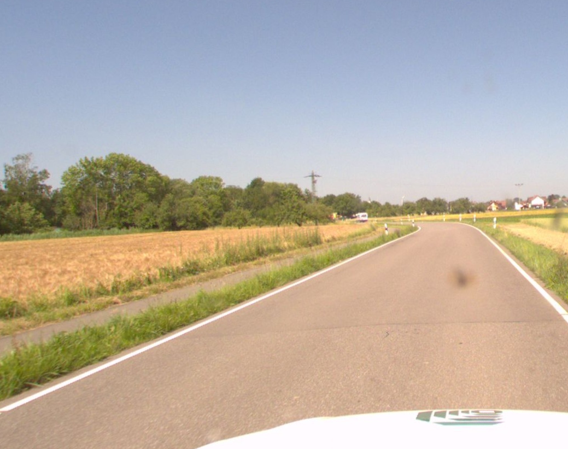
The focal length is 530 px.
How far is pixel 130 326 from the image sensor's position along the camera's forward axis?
27.7ft

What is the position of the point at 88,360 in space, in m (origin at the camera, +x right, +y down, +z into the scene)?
(-2.10, 1.56, 7.28)

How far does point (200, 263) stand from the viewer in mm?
20865

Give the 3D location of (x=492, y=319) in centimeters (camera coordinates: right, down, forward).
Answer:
(286, 132, 692)

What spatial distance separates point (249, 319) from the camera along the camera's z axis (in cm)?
894

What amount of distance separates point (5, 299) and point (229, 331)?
6.72m

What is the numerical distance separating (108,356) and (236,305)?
3.33m

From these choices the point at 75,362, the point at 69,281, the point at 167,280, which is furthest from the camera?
the point at 167,280

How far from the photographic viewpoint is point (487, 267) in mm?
13323

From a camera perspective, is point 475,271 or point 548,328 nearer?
point 548,328

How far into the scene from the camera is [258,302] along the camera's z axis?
10.8 m

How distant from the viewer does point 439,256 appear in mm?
17145

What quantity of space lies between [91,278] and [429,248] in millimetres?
11956

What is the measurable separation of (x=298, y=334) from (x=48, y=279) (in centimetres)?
1195

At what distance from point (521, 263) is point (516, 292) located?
5305 mm

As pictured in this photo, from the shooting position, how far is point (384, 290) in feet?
34.4

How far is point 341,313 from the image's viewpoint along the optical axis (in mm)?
8429

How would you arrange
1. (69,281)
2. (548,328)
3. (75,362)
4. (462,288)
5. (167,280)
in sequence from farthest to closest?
(167,280)
(69,281)
(462,288)
(75,362)
(548,328)

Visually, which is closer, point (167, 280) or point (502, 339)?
point (502, 339)

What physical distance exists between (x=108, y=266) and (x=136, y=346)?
13192 mm

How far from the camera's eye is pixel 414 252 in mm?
19935

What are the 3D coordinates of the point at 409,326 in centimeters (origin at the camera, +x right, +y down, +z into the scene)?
(165, 134, 687)

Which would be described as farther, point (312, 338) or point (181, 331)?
point (181, 331)
